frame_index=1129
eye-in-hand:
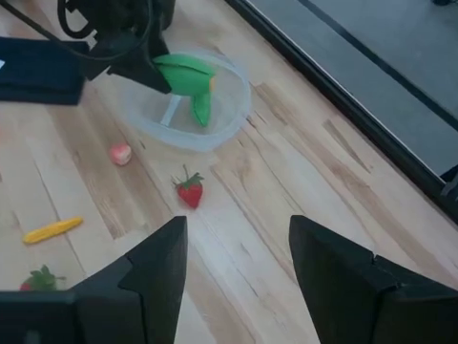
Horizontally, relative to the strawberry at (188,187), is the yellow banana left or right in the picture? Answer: left
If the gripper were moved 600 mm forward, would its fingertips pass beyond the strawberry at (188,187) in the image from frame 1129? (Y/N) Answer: Y.
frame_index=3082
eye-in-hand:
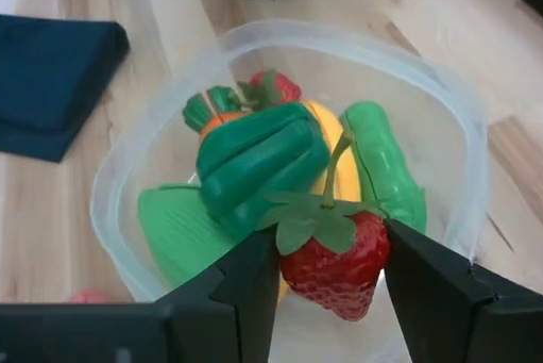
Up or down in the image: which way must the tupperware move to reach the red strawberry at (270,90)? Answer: up
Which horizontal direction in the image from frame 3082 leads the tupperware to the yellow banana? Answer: left
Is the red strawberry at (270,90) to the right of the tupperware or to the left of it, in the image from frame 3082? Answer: left
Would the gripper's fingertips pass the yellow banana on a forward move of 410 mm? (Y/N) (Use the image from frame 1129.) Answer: Y.
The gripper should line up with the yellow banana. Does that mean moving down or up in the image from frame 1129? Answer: down
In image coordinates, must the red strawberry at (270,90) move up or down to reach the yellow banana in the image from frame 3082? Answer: down
